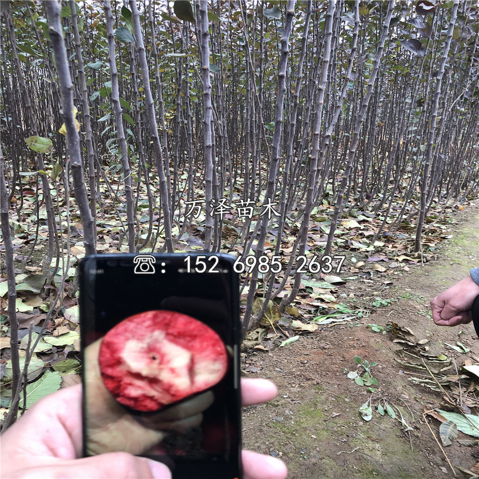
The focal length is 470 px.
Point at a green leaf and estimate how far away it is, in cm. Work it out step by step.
Pixel: (41, 388)
Endpoints: (19, 406), (59, 374)
Size in pixels = sqrt((59 - 19)^2 + (406 - 374)^2) = 51 px
Real size ≈ 9.0 cm
Distance from the camera = focal length * real size / size in pixels = 470 * 9.0 / 51 = 82.9 cm
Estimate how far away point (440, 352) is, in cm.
105.4
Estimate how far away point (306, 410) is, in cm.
87.0
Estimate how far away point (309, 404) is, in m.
0.882
